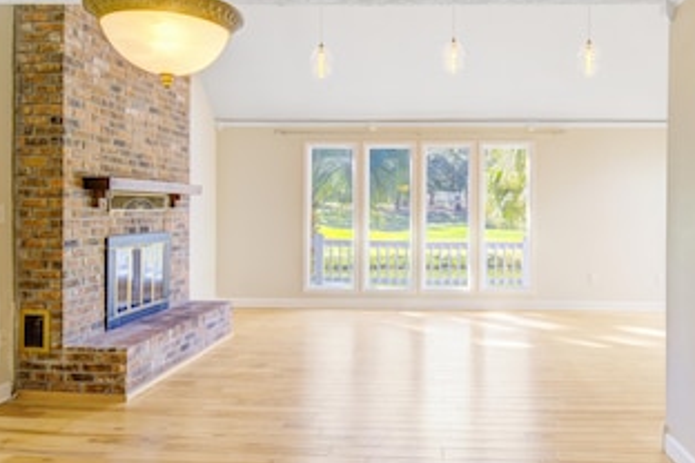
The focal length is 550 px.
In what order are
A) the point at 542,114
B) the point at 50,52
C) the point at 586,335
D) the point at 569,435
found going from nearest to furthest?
the point at 569,435
the point at 50,52
the point at 586,335
the point at 542,114

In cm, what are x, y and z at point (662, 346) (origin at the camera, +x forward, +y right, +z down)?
(471, 291, 104)

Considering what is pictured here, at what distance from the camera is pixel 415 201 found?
696 cm

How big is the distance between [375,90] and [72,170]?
140 inches

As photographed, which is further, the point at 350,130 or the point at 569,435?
the point at 350,130

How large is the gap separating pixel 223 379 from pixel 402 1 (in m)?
2.94

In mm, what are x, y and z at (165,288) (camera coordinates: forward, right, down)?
(5299, -1597, 502)

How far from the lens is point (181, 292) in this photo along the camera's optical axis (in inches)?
222

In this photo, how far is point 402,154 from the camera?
699cm

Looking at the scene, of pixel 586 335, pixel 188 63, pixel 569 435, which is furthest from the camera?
pixel 586 335

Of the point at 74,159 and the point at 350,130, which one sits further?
the point at 350,130

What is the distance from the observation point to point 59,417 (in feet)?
11.6

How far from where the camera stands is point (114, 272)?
175 inches

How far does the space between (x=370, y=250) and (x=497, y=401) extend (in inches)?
147

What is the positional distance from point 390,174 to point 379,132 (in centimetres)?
56

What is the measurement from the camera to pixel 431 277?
22.9 ft

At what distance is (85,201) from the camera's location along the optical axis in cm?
411

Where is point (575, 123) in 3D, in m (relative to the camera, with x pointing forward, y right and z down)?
(6.46, 2.88, -1.36)

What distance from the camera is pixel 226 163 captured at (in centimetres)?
726

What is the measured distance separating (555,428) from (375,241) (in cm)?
425

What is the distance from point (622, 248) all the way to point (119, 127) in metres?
5.71

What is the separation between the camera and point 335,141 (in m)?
7.06

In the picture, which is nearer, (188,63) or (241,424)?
(188,63)
